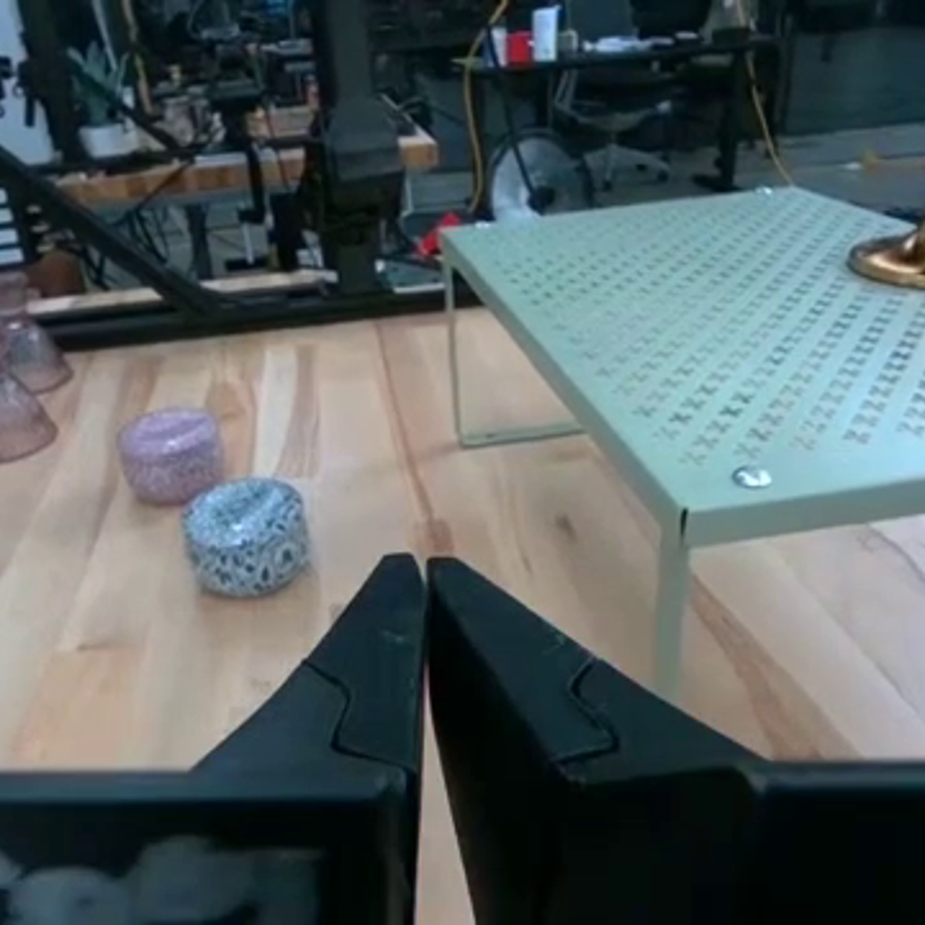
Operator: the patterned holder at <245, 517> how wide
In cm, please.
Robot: 5.4 centimetres
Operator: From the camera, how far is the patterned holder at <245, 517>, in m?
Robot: 0.400 metres
